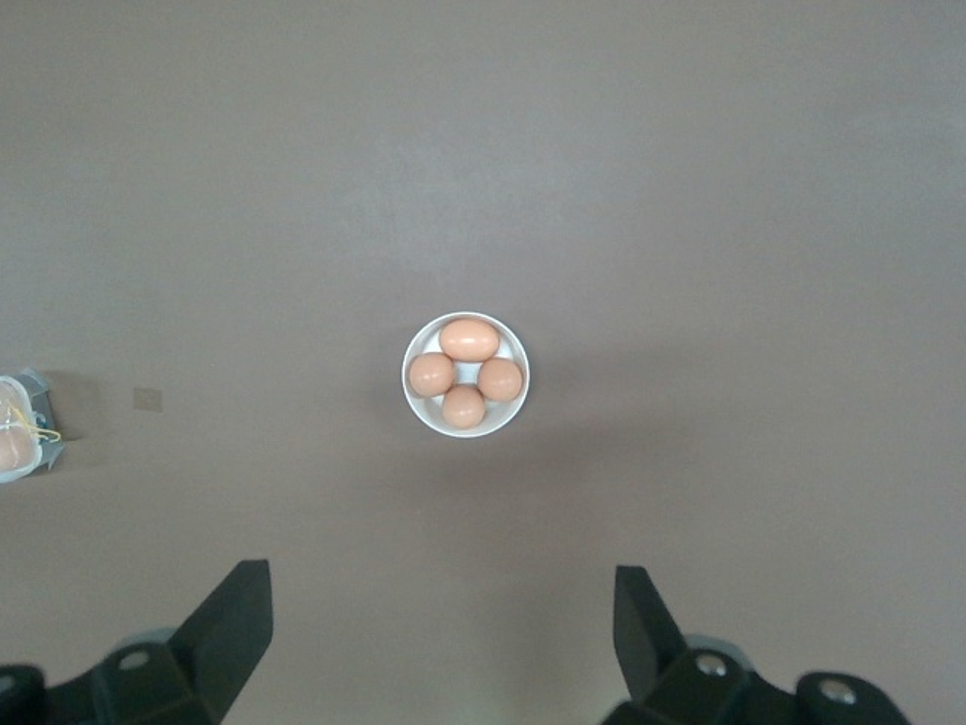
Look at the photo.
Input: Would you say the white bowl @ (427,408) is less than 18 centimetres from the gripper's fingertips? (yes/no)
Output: no
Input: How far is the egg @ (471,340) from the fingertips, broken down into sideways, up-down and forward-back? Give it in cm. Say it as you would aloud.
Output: right: zero centimetres, up: four centimetres, forward: thirty-nine centimetres
